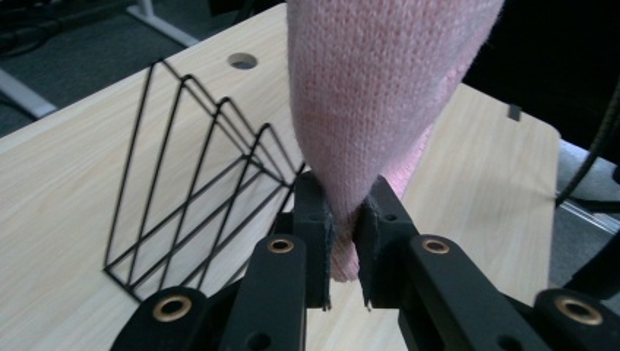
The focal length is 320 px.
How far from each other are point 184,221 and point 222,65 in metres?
0.284

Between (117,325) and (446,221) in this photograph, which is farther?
(446,221)

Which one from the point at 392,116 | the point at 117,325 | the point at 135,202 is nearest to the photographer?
the point at 392,116

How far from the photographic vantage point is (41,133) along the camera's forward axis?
366mm

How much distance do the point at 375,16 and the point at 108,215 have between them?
0.344 meters

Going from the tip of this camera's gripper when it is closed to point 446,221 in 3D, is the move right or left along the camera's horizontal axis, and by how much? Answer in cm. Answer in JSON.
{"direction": "right", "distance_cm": 16.1}

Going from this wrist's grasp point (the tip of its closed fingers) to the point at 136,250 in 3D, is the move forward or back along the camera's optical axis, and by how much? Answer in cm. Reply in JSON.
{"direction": "forward", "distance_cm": 15.8}

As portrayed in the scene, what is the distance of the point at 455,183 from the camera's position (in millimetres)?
437

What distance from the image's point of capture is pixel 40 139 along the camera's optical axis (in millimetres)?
360

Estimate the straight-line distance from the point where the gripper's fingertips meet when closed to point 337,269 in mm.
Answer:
33

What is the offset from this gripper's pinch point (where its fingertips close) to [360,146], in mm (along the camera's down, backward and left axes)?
(-15, 32, -3)

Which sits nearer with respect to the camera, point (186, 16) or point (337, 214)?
point (337, 214)

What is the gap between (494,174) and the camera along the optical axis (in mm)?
463

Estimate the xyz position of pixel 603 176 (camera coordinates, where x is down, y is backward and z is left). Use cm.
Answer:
(0.2, -158.0, -146.9)

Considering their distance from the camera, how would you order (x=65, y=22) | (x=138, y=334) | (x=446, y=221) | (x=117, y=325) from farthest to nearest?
(x=65, y=22)
(x=446, y=221)
(x=117, y=325)
(x=138, y=334)

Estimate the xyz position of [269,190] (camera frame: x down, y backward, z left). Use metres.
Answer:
(0.018, -0.375, 0.048)

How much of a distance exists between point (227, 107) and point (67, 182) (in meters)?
0.208

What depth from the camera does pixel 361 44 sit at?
0.065 meters

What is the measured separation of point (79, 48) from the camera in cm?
146.4

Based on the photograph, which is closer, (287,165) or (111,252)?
(111,252)

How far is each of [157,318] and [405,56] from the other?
0.068 meters

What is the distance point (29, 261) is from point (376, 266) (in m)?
0.337

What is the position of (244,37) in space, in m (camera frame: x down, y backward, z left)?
(-0.247, -0.565, 0.116)

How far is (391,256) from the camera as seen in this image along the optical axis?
80mm

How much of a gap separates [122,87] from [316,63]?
0.458 metres

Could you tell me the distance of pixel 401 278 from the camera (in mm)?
79

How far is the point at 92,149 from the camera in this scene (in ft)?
1.194
